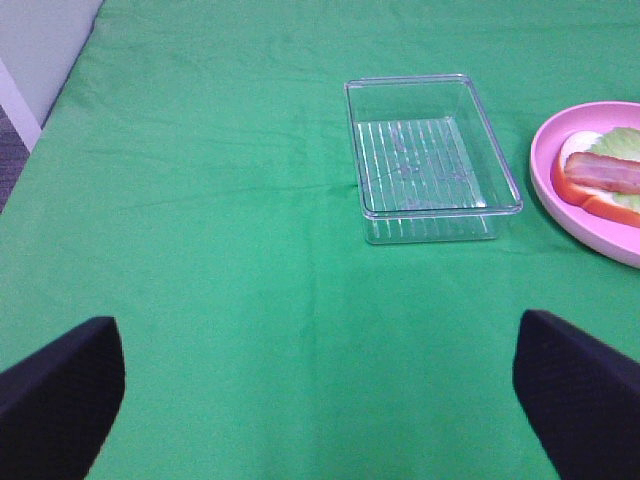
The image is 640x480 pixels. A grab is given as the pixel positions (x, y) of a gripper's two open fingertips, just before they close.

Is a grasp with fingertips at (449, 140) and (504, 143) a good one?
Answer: Yes

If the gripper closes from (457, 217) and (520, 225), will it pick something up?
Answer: No

